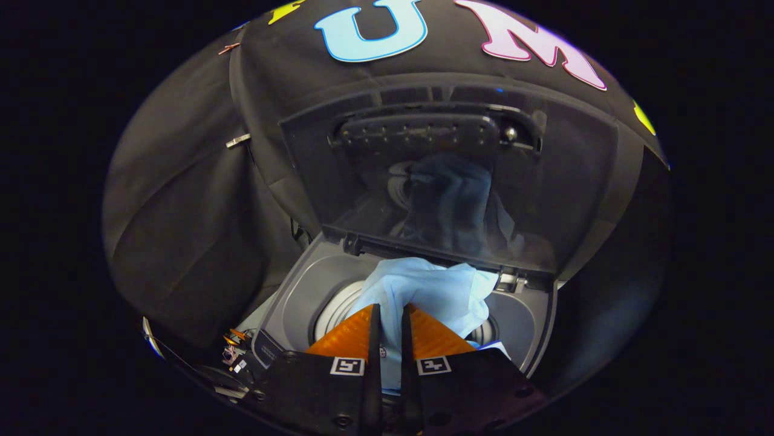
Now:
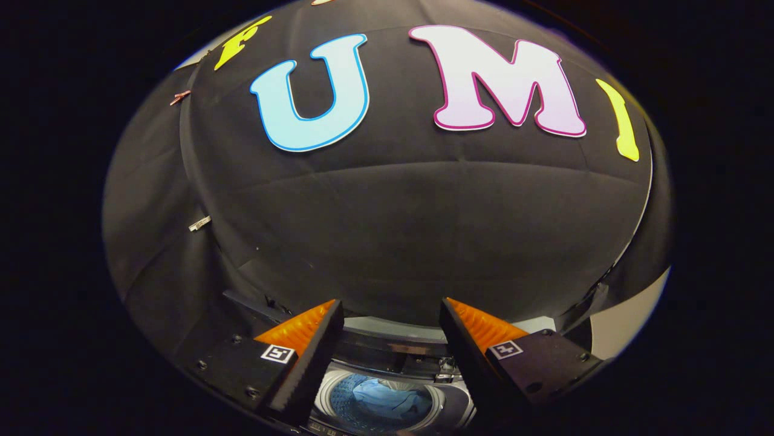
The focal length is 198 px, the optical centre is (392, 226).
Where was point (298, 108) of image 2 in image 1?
[362, 33]
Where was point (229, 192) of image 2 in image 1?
[276, 107]
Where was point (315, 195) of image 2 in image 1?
[370, 97]
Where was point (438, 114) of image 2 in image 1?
[484, 45]
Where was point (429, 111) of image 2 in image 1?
[477, 42]
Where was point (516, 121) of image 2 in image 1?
[548, 63]
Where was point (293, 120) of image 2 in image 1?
[357, 41]
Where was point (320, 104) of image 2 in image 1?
[383, 31]
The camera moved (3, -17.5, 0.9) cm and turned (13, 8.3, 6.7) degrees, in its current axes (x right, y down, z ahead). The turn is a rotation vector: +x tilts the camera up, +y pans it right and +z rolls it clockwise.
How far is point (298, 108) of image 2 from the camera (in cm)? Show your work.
Match in image 1: (362, 33)
Lens distortion: too large to triangulate
Estimated depth: about 31.9 cm
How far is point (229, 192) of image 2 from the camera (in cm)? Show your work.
Match in image 1: (276, 107)
Lens distortion: too large to triangulate
Estimated depth: about 49.5 cm
